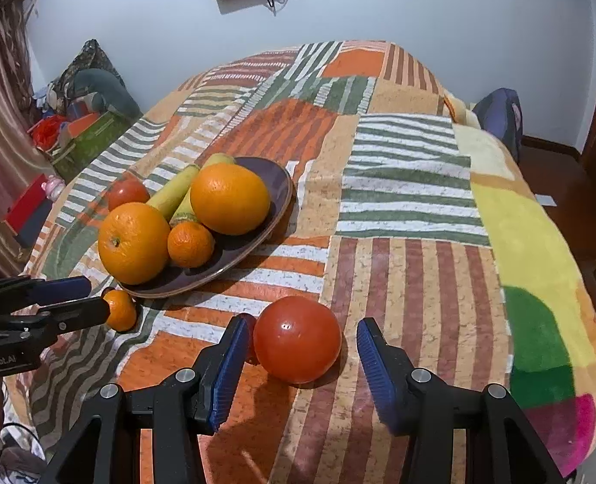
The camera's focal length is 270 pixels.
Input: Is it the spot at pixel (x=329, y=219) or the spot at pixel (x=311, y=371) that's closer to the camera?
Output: The spot at pixel (x=311, y=371).
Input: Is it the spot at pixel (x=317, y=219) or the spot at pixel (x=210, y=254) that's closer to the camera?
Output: The spot at pixel (x=210, y=254).
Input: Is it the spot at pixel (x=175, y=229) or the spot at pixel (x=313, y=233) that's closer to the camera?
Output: The spot at pixel (x=175, y=229).
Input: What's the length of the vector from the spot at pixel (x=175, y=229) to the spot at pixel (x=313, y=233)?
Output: Approximately 109mm.
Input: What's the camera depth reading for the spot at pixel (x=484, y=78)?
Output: Approximately 965mm.
